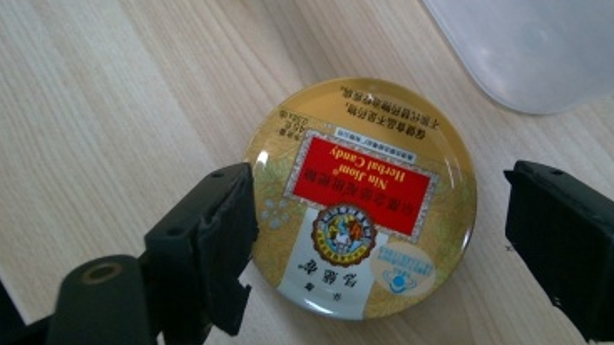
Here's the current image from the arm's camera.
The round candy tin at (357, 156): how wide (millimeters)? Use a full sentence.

Width-wise, the round candy tin at (357, 156) comes in at 60 mm.

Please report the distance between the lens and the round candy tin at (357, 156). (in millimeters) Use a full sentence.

The photo places the round candy tin at (357, 156) at a depth of 104 mm.

